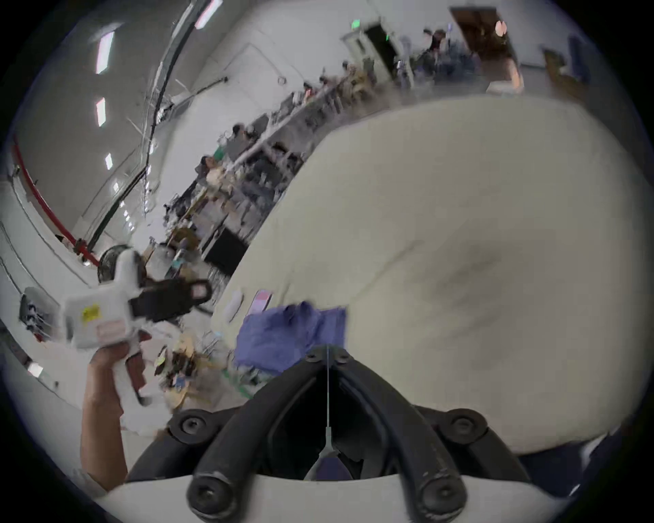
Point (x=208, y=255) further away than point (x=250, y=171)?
no
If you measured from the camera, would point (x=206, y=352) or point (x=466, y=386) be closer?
point (x=466, y=386)
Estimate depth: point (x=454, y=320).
approximately 11.0in
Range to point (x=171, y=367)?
approximately 38.4in
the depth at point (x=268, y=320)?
approximately 17.1in
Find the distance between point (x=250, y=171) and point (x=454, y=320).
approximately 103.0in
